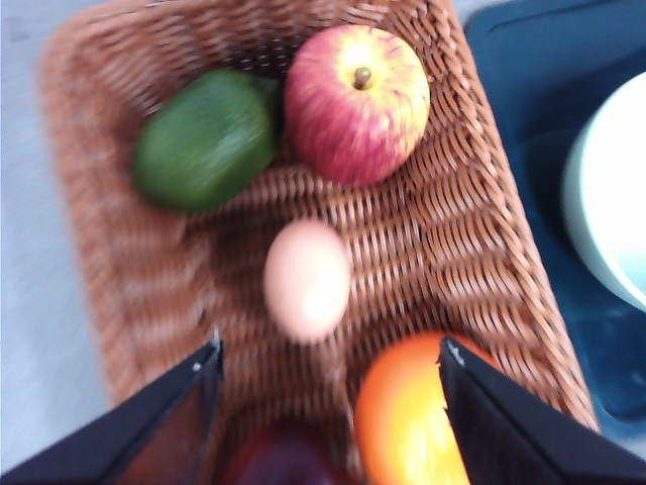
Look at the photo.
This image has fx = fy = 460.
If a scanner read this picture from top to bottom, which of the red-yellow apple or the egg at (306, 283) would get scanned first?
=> the red-yellow apple
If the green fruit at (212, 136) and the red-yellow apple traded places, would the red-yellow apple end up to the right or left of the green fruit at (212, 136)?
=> left
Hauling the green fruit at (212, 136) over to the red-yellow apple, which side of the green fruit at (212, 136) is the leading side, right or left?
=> right
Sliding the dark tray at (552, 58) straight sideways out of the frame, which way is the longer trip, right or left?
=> left
